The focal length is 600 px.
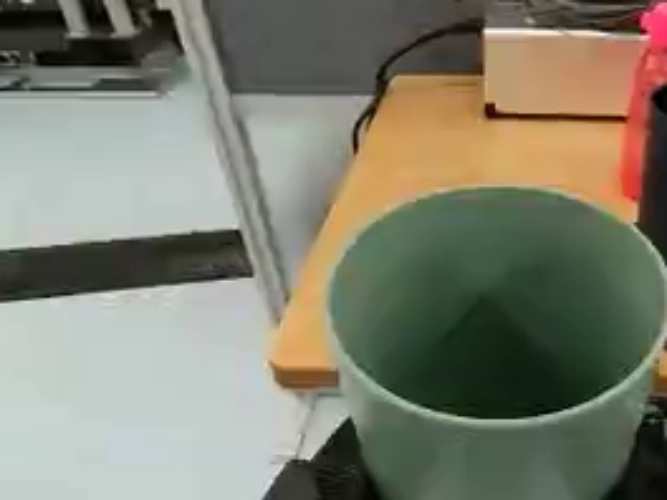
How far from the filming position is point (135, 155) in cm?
253.4

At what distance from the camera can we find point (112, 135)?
2.717 meters

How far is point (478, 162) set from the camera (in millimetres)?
649

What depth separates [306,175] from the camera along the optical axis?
109.9cm

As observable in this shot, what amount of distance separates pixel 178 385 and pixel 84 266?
0.624m

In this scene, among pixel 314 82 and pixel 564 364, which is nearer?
pixel 564 364

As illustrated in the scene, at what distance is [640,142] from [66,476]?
4.066ft

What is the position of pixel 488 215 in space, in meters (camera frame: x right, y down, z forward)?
(0.042, -0.010, 0.162)

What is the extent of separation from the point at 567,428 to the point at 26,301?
6.263ft

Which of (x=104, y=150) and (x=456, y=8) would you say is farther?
(x=104, y=150)

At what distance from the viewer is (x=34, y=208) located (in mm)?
2272

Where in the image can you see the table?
[332, 309]

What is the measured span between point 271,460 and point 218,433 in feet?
0.488

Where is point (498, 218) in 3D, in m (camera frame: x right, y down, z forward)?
(0.045, -0.009, 0.162)

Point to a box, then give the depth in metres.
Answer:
[557, 74], 0.689 metres

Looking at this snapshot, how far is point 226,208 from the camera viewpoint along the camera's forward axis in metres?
2.113

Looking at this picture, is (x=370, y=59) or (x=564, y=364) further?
(x=370, y=59)

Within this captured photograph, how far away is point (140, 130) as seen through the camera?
2712 millimetres

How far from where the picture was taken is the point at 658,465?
0.139m
